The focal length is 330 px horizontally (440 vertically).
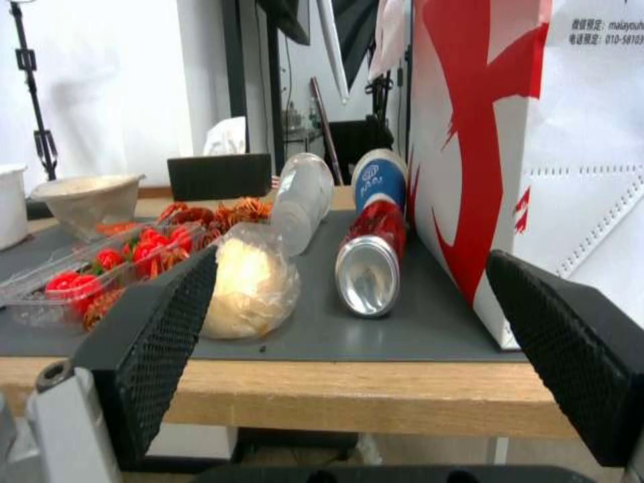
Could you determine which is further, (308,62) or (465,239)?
(308,62)

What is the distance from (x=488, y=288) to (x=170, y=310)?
227mm

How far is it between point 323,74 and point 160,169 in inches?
81.19

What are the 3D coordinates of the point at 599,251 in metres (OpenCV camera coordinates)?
(0.178, 0.005, 0.210)

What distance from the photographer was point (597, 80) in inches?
7.51

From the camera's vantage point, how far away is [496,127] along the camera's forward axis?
0.226 m

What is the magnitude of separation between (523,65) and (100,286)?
364 mm

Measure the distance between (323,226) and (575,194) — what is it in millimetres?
369

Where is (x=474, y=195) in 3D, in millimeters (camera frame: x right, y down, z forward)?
(120, -27, 258)

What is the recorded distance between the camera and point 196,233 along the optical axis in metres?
0.432

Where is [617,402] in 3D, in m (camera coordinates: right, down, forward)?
(0.063, 0.026, 0.070)

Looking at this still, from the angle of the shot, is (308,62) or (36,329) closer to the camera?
(36,329)

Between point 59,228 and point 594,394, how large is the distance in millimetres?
779

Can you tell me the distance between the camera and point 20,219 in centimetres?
52.9

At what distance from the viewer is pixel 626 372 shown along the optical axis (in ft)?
0.223

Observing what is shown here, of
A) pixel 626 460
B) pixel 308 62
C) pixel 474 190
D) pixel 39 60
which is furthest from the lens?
pixel 308 62

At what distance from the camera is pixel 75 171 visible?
896 mm

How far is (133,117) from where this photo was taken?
82.6 centimetres

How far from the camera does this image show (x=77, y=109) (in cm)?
85.9

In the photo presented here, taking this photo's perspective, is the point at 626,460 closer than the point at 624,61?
Yes

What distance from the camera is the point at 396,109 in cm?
251.8

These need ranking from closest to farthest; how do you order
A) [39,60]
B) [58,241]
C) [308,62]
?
[58,241] → [39,60] → [308,62]

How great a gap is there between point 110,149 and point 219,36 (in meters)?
0.423
